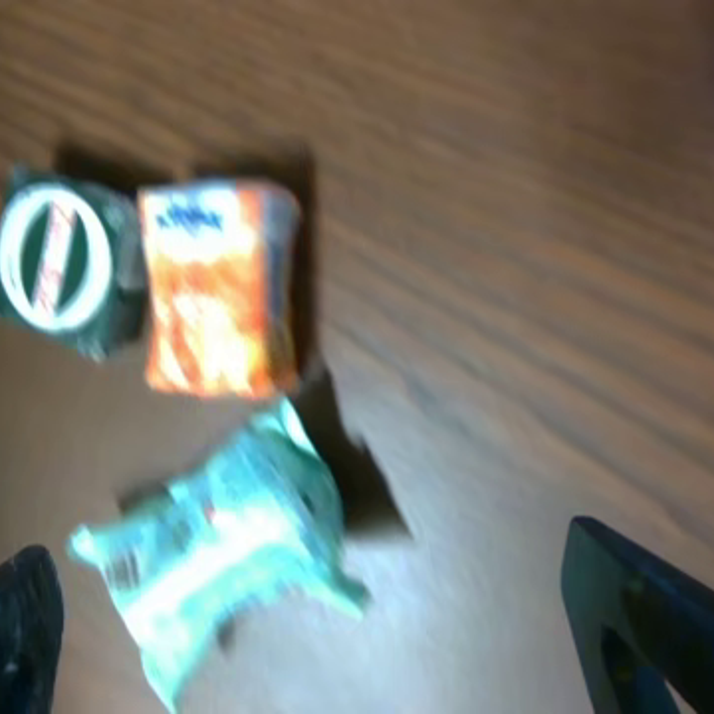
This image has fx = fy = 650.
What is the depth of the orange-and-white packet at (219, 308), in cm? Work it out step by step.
Real size ≈ 7.6 cm
Opposite edges: (219, 179), (219, 395)
Size in the image = 395 − 179 = 216 px
Distance = focal length × real size ÷ size in the image = 650 × 7.6 ÷ 216 = 22.9 cm
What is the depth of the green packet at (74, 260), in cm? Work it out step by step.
Real size ≈ 6.4 cm
Opposite edges: (55, 338), (93, 185)
Size in the image = √((93 − 55)² + (338 − 185)²) = 158 px
Distance = focal length × real size ÷ size in the image = 650 × 6.4 ÷ 158 = 26.3 cm
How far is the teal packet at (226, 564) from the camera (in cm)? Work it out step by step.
Real size ≈ 9.4 cm
Opposite edges: (127, 627), (337, 496)
Size in the image = √((337 − 127)² + (627 − 496)²) = 248 px
Distance = focal length × real size ÷ size in the image = 650 × 9.4 ÷ 248 = 24.6 cm
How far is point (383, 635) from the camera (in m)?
0.250
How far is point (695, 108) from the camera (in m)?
0.191
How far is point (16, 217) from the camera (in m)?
0.263
